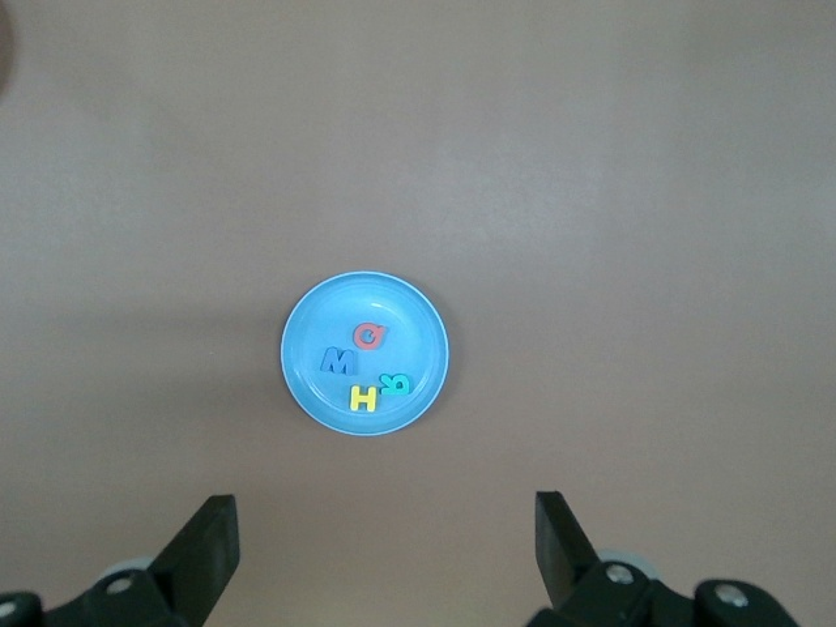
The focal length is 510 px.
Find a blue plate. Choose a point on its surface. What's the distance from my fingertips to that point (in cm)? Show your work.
Where the fingertips would meet: at (388, 499), depth ≈ 16.4 cm
Blue plate: at (363, 338), depth ≈ 60.9 cm
Forward = object depth − fingertip depth = 60.9 − 16.4 = 44.5 cm
Right of the fingertips ≈ -5.8 cm
Down from the fingertips ≈ -3.2 cm
Distance = √(forward² + right² + down²) = √(44.5² + (-5.8)² + (-3.2)²) = 45.0 cm
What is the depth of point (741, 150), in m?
0.59
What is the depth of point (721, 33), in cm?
57.5
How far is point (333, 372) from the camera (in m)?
0.61
